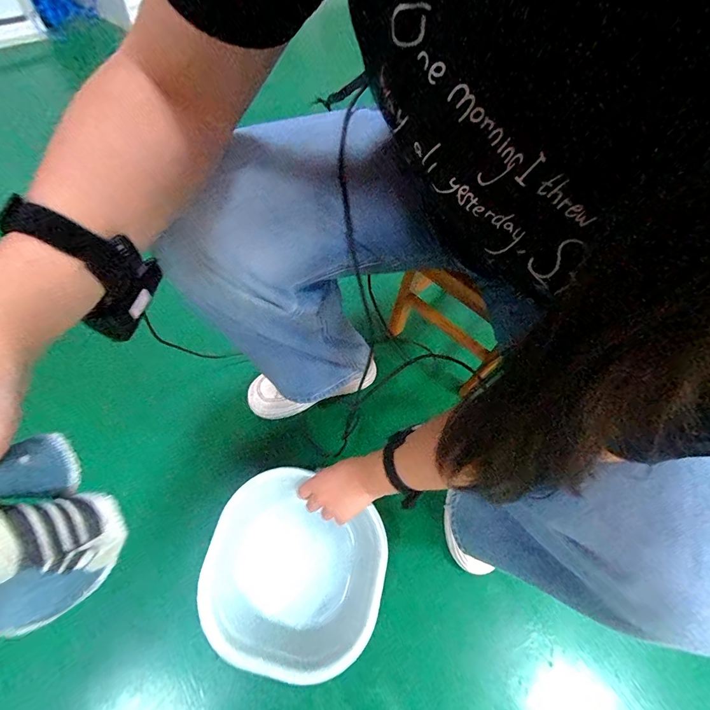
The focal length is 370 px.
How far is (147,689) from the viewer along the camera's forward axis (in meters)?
0.526

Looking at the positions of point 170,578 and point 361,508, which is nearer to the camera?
point 361,508

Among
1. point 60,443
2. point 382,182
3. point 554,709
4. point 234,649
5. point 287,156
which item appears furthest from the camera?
point 554,709

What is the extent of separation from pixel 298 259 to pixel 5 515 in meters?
0.305

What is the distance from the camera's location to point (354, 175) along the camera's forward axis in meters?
0.381

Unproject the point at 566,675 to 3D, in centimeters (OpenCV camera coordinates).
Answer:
(35.9, 54.4, 62.4)

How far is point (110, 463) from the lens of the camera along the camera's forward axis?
63.1 cm

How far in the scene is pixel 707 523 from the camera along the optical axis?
8.76 inches

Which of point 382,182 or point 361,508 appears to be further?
point 361,508

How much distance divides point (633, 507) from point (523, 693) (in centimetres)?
58.1

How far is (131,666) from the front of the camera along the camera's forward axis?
20.98 inches

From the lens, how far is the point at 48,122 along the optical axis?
5.994 feet

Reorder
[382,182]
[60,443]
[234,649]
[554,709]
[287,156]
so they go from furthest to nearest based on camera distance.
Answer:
[554,709] → [234,649] → [382,182] → [287,156] → [60,443]

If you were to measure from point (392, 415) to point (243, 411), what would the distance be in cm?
32.1

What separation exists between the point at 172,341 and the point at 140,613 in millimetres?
434

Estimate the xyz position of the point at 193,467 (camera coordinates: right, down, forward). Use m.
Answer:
(-0.312, 0.217, 0.711)

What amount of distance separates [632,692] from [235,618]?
0.654 meters

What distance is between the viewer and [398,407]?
0.807m

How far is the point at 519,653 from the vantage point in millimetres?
645

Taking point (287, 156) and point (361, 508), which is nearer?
point (287, 156)

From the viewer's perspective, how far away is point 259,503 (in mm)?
580

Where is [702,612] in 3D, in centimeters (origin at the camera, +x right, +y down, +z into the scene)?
(20.6, 15.2, 21.8)

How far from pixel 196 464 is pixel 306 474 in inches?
10.75
